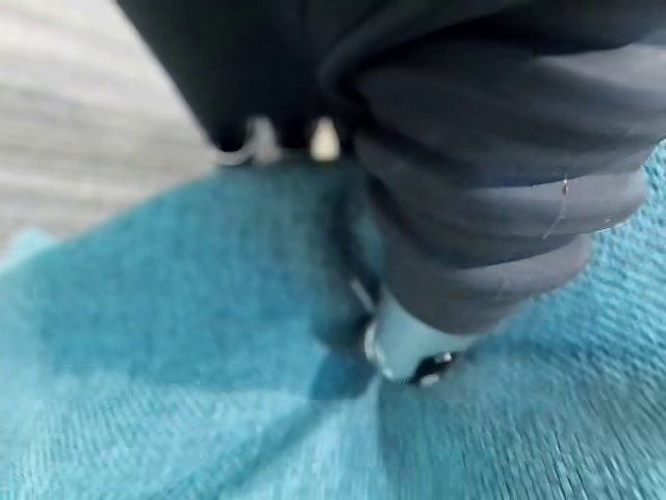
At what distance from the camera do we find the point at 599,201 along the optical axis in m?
0.061

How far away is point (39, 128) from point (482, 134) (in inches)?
17.57

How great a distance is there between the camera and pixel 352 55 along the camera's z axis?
0.062 metres

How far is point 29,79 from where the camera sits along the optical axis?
0.337 meters

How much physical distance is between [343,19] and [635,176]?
61 millimetres

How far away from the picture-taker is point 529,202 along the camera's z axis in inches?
2.38

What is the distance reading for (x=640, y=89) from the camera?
0.152 ft

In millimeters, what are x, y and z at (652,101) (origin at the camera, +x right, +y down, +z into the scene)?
(47, -25, 49)

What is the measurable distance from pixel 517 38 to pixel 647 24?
0.018 m

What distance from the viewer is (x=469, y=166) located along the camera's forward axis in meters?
0.061

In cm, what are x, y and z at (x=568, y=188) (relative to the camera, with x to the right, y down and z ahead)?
(4.2, -1.5, 6.0)

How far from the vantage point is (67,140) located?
344 mm

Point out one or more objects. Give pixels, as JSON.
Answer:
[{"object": "carpet", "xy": [82, 155]}]

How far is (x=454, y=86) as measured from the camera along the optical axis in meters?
0.055
